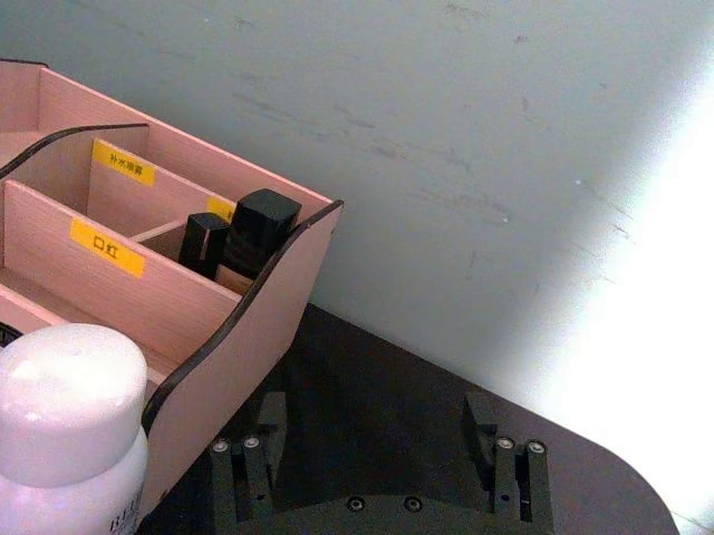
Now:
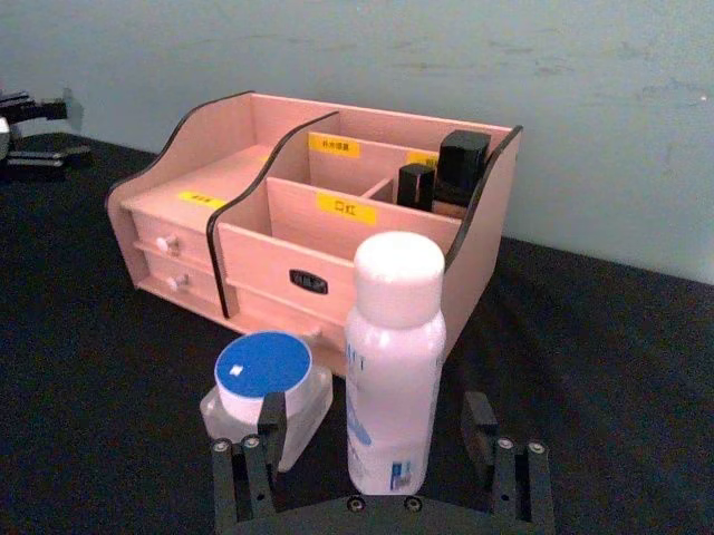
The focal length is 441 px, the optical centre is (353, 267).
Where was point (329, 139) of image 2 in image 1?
[119, 155]
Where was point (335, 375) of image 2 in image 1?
hidden
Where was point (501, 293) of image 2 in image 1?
[291, 373]
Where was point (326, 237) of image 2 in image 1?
[76, 277]
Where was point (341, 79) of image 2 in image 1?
[172, 90]
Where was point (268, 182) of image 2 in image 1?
[8, 186]
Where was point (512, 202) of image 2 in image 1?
[329, 271]
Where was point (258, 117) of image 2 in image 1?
[44, 99]
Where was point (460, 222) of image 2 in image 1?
[238, 300]
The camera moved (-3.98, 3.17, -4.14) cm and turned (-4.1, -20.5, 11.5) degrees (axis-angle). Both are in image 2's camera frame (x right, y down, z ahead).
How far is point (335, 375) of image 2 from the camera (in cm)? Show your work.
Match in image 1: hidden, so can't triangulate
Estimated depth ≈ 31.2 cm
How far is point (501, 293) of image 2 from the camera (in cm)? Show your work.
Match in image 1: (291, 373)
Lens distortion: small
Corrected for the turn = (291, 373) rotated by (4.1, 20.5, -11.5) degrees = (469, 336)
Disparity in y = 336 − 293 = 43 px
Pixels from centre = 336 − 267 = 69 px
Depth = (focal length × move down − pixels from centre × move ahead) / disparity = (441 × 3.17 − 69 × (-4.14)) / 43 = (1397.97 − (-285.66)) / 43 = 1683.63 / 43 = 39.2 cm
